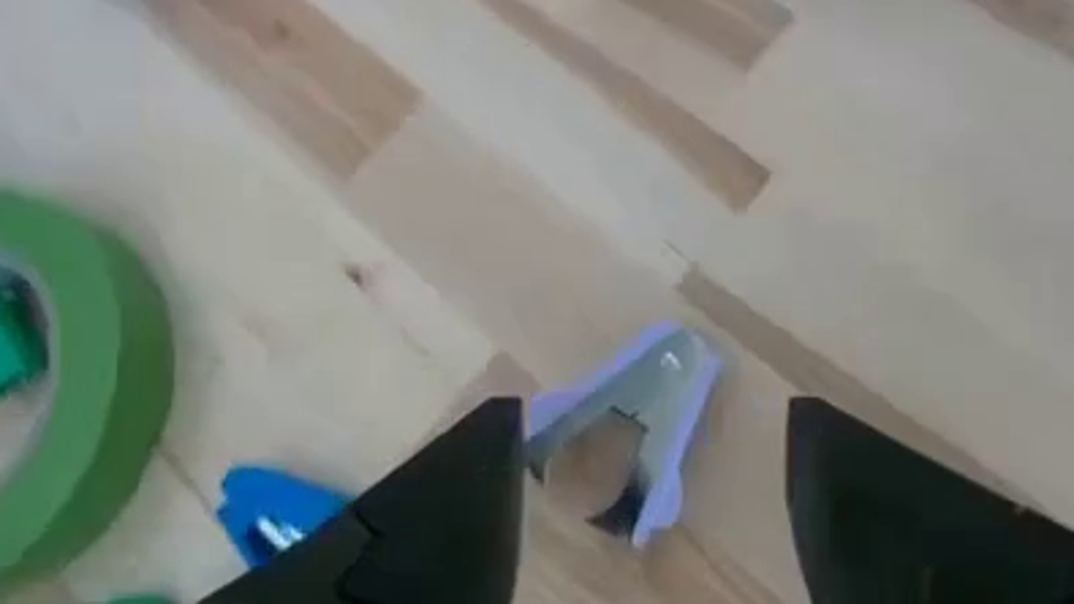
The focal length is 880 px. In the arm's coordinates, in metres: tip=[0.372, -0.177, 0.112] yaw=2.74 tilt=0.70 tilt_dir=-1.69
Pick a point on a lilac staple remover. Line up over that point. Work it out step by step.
Lilac staple remover: pixel (629, 428)
Where the gripper would land: (732, 504)
Gap right in the image ≈ -0.026 m
Gap up in the image ≈ 0.020 m
Image right, in the arm's axes = (cos(yaw), sin(yaw)) = (cos(2.74), sin(2.74)) = (-0.920, 0.391)
Image up, in the arm's axes = (-sin(yaw), cos(yaw)) = (-0.391, -0.920)
Move = gap right × image right + gap up × image up = -0.026 × (-0.920, 0.391) + 0.020 × (-0.391, -0.920) = (0.016, -0.029) m
New position = tip + move = (0.372, -0.177) + (0.016, -0.029) = (0.388, -0.206) m
Length of the move = √(0.016² + (-0.029)²) = 0.033 m
Lined up before moving (within 0.02 m)? 0.033 ≥ 0.02, so no
